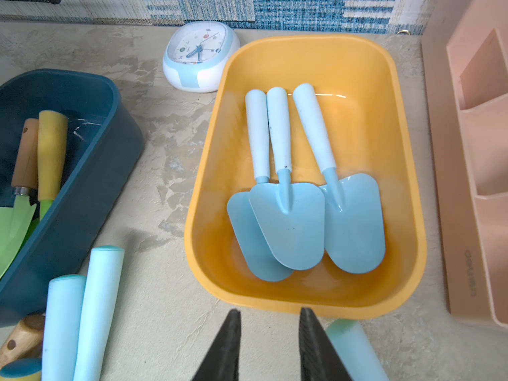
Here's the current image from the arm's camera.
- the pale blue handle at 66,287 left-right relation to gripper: Left.
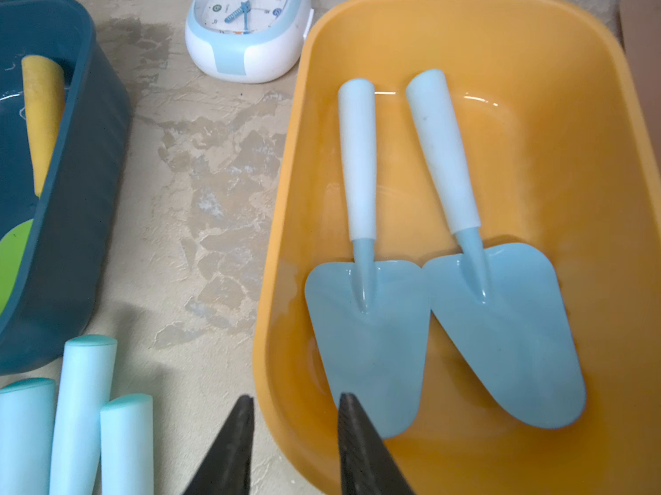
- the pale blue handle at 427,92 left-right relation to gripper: Right.
